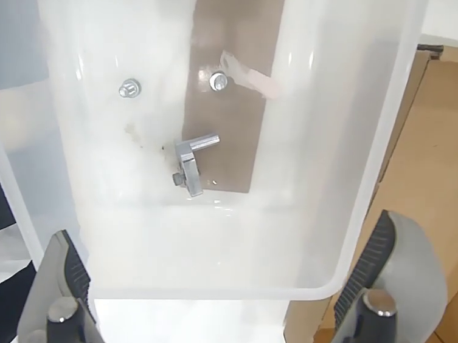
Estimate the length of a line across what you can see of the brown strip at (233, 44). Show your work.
True size ≈ 5.8 cm
Edge pixels: (192, 39), (274, 50)
Size in the image = sqrt((274 - 192)^2 + (50 - 39)^2) = 83 px
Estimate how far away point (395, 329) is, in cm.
7.5
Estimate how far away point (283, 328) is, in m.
0.37
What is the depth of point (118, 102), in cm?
22.0
